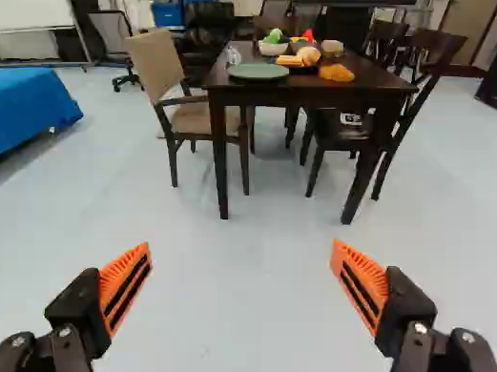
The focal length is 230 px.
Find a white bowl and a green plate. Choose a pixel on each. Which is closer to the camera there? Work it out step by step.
White bowl: at (268, 50), depth ≈ 116.5 cm
Green plate: at (268, 72), depth ≈ 90.9 cm
Comparison: 90.9 < 116.5
Closer: green plate
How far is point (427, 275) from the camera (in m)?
1.00
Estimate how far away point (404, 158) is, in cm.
171.6
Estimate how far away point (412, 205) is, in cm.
133.2
